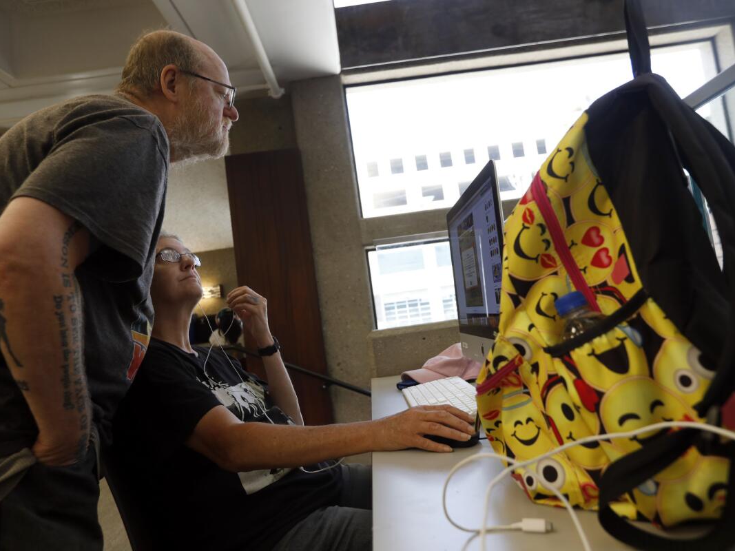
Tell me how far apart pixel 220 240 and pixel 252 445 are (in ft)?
13.7

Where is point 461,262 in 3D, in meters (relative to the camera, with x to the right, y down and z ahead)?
(0.31, -0.04, 1.71)

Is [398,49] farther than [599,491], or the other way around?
[398,49]

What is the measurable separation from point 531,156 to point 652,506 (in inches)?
126

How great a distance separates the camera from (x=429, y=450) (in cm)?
97

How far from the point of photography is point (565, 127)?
3.49 metres

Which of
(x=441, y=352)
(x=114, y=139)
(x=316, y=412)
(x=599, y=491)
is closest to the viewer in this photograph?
(x=599, y=491)

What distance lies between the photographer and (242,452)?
106cm

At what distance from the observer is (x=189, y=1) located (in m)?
2.43

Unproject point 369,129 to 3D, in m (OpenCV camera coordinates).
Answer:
(0.01, -0.99, 3.46)

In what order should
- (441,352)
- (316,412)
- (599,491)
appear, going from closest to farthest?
(599,491) < (441,352) < (316,412)

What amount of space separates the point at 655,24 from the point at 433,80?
149 cm

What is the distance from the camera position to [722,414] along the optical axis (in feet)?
1.56

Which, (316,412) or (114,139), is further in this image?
(316,412)

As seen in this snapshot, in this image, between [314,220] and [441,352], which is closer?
[441,352]

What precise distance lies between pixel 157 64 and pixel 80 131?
513mm

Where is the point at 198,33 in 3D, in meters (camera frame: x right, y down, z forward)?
(-0.90, -1.28, 2.70)

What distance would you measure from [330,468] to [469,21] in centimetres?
299

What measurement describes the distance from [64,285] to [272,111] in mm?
2887

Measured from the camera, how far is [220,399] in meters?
1.33

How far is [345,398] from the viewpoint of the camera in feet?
10.3

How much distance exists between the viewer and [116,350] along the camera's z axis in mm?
987

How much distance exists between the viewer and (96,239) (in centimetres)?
85
